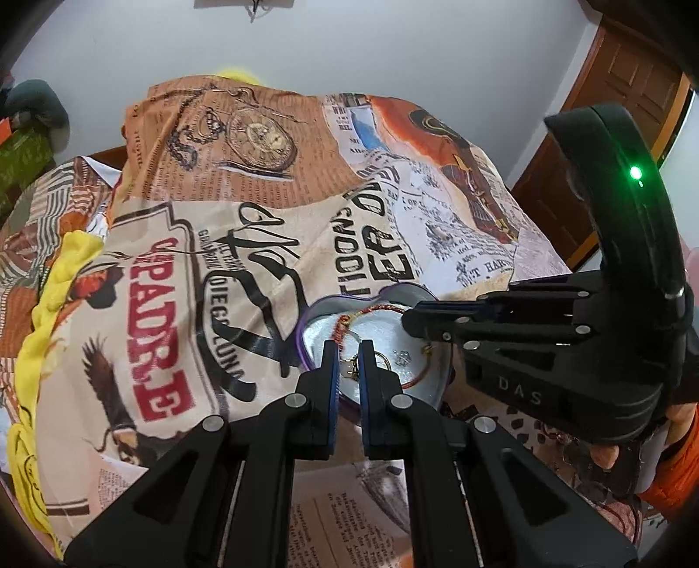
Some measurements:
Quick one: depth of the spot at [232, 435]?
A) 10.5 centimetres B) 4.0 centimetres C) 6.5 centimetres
C
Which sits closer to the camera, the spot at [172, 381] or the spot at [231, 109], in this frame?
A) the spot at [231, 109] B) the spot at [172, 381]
B
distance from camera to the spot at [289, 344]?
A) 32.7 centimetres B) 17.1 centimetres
B
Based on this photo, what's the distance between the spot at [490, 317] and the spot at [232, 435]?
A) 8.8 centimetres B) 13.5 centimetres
B
